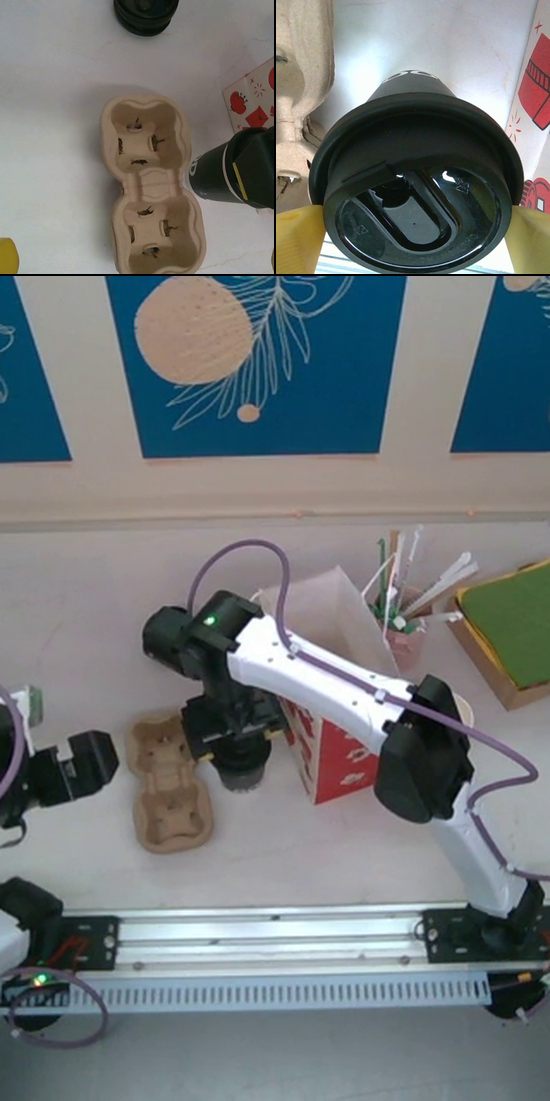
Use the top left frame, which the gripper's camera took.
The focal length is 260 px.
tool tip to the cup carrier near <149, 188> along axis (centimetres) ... 17
